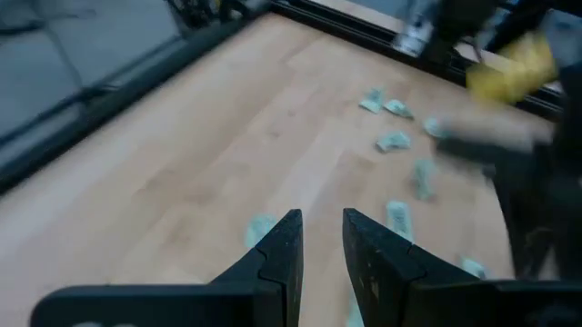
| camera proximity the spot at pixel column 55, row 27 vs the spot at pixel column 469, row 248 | the spot at pixel column 469, row 248 |
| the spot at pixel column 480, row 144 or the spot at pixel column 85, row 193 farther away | the spot at pixel column 85, row 193 |
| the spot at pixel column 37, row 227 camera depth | 12.1 in |
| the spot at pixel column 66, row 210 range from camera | 12.7 in |
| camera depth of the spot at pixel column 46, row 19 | 81.2 in |
